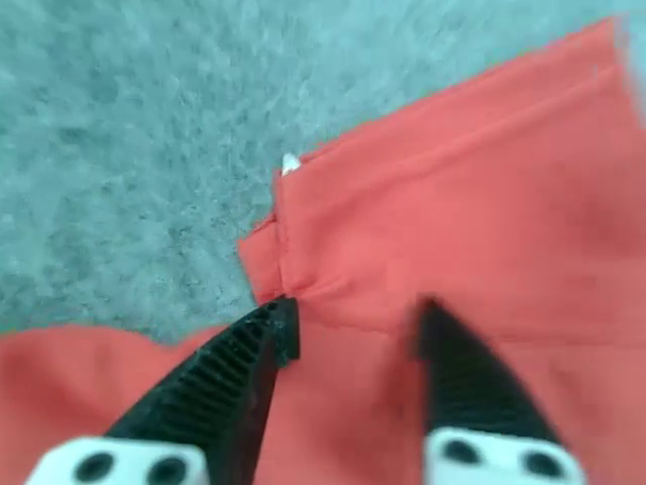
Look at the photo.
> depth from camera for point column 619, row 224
13.7 cm
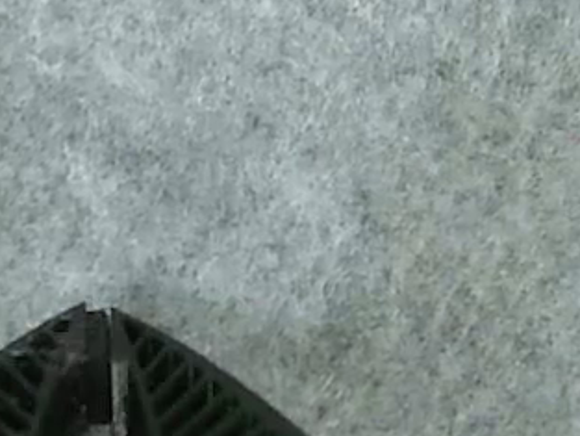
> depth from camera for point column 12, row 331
12.7 cm
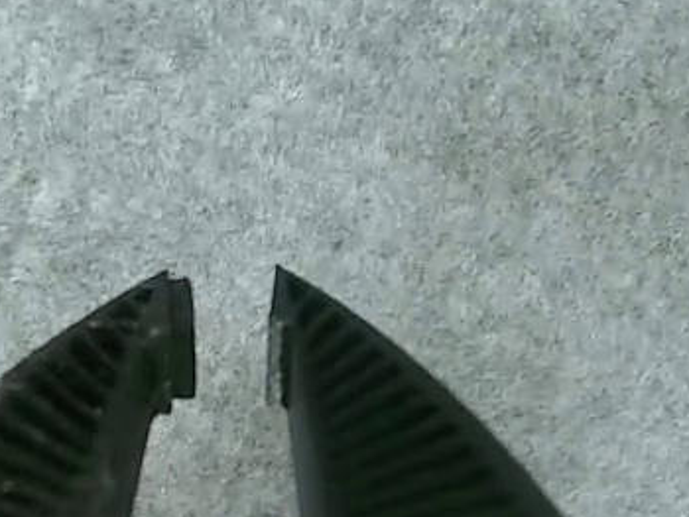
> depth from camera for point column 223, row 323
21.8 cm
